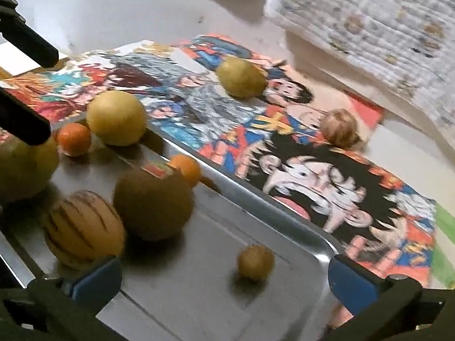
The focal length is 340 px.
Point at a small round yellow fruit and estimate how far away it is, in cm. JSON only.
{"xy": [255, 262], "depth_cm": 23.0}
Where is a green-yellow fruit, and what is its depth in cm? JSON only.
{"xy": [241, 77], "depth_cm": 43.7}
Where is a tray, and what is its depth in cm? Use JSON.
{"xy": [311, 241], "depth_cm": 27.6}
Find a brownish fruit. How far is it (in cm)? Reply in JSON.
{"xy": [340, 128], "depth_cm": 40.8}
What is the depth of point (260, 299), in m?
0.229
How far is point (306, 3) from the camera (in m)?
0.461
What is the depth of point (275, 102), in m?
0.489
